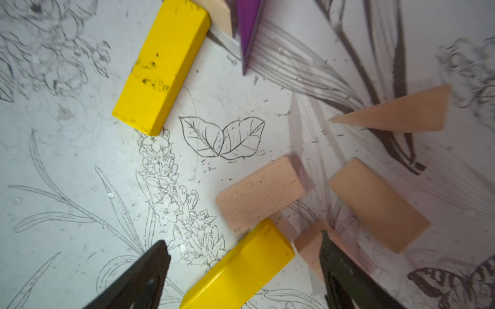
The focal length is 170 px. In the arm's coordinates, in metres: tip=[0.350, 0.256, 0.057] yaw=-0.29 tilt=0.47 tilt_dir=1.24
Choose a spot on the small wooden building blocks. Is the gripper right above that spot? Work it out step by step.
Small wooden building blocks: at (259, 192)
Spot straight below the gripper: (243, 227)
Offset right in the picture ≈ 0.011 m
Offset up in the picture ≈ 0.024 m
Picture right, in the arm's axes = (cos(yaw), sin(yaw)) = (cos(-0.29), sin(-0.29)) = (0.958, -0.286)
Picture up, in the arm's axes = (-sin(yaw), cos(yaw)) = (0.286, 0.958)
Move = offset right × picture right + offset up × picture up = 0.011 × (0.958, -0.286) + 0.024 × (0.286, 0.958) = (0.017, 0.020) m
Target = tip + move = (0.350, 0.256) + (0.017, 0.020) = (0.367, 0.276) m
Distance to move = √(0.017² + 0.020²) = 0.026 m
Lined up (within 0.02 m)? 0.026 ≥ 0.02, so no
